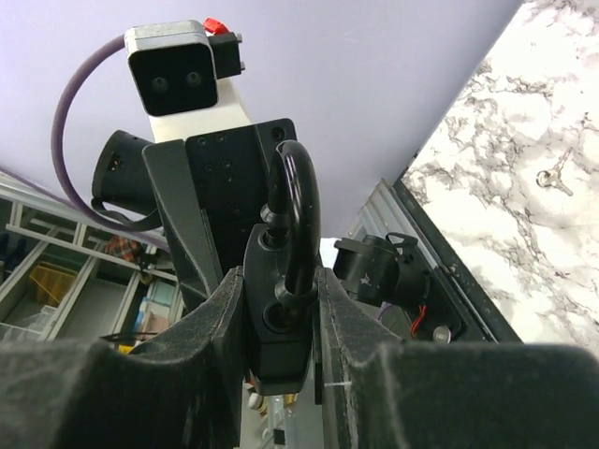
**Question:** Give me the direct distance from the spot at <511, 251> to the spot at <2, 298>.
A: 21.3 inches
B: 60.3 inches
C: 101.4 inches
D: 35.9 inches
**Answer:** C

**Question:** How much farther from the viewer is the spot at <402, 151> than the spot at <535, 294>?
A: 13.7 inches
B: 6.5 inches
**Answer:** A

**Question:** Checking: how far is the spot at <511, 251> from my camera right now?
A: 28.2 inches
B: 17.0 inches
**Answer:** B

